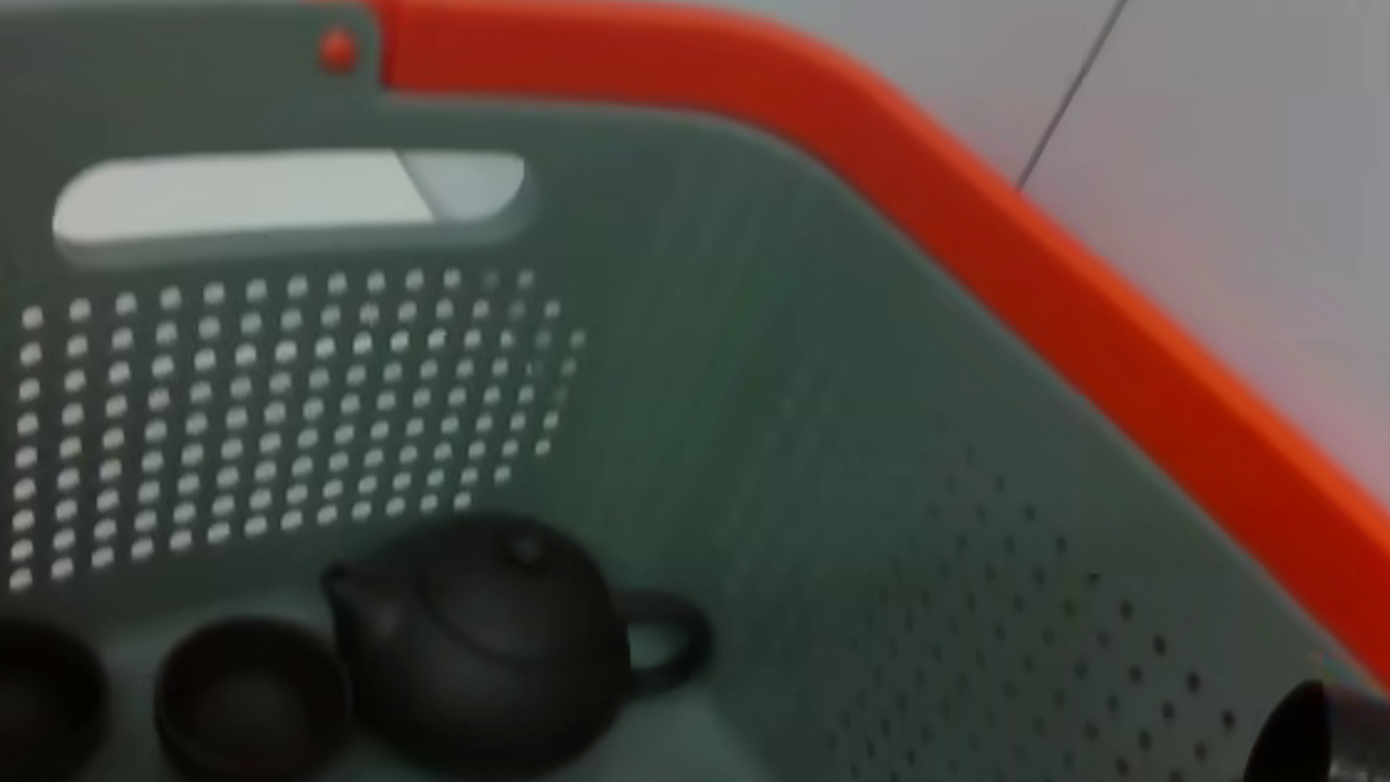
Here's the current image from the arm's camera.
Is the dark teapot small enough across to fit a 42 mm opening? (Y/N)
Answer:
N
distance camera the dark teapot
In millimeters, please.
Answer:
385 mm
